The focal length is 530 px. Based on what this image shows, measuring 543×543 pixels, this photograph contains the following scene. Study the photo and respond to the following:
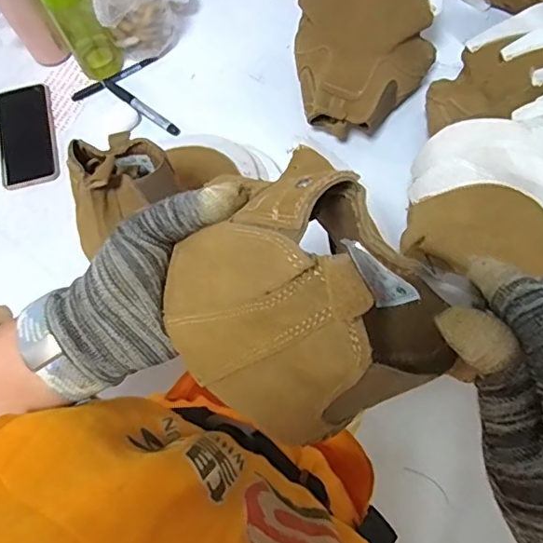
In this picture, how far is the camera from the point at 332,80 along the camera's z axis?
0.691 m

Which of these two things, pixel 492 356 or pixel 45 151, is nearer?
pixel 492 356

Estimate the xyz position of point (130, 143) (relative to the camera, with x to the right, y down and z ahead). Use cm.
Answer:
(-13.1, -11.9, 48.2)

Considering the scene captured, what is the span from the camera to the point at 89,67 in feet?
2.578

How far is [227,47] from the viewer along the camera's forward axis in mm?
804

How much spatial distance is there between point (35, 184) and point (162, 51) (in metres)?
0.280

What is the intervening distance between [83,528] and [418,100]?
0.706 m

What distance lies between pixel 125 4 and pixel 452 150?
484 mm

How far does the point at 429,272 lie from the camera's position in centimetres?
21.6

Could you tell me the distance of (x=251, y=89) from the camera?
2.609 feet

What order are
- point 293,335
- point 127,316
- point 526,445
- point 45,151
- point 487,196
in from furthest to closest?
point 45,151
point 487,196
point 127,316
point 293,335
point 526,445

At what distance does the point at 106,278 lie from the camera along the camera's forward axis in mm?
284

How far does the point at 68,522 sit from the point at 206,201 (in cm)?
15.6

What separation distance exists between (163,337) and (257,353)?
0.077 metres

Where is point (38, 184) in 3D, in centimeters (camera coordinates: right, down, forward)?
(-33.4, -12.6, 75.0)

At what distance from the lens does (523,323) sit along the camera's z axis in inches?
7.64

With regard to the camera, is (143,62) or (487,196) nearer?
(487,196)

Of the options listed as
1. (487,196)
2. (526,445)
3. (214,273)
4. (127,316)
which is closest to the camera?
(526,445)

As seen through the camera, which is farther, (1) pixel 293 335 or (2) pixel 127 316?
(2) pixel 127 316

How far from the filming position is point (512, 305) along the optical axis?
0.198m

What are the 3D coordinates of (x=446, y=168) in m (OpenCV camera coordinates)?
(0.178, -0.106, 0.527)

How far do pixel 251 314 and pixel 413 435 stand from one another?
1.497 feet

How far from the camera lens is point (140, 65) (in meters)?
0.802
